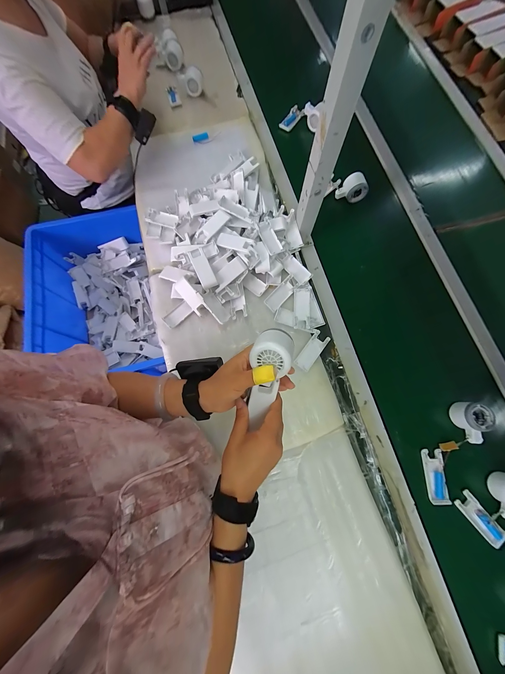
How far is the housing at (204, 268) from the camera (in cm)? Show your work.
Edge pixels: (193, 250), (212, 287)
Real size ≈ 10.1 cm
Size in the image = √((212 - 193)² + (287 - 250)²) = 42 px
Focal length ≈ 230 px
Depth = focal length × real size / size in the image = 230 × 10.1 / 42 = 55.3 cm
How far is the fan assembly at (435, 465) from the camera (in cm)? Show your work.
Edge pixels: (485, 405), (431, 502)
Real size ≈ 23.5 cm
Size in the image = √((485 - 431)² + (502 - 405)²) = 111 px
Depth = focal length × real size / size in the image = 230 × 23.5 / 111 = 48.7 cm
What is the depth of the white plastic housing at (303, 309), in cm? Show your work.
Edge pixels: (302, 286), (301, 328)
Real size ≈ 10.4 cm
Size in the image = √((302 - 301)² + (328 - 286)²) = 42 px
Depth = focal length × real size / size in the image = 230 × 10.4 / 42 = 57.0 cm
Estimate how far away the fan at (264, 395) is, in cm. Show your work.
Edge pixels: (264, 331), (261, 425)
Real size ≈ 13.4 cm
Size in the image = √((264 - 261)² + (425 - 331)²) = 94 px
Depth = focal length × real size / size in the image = 230 × 13.4 / 94 = 32.8 cm
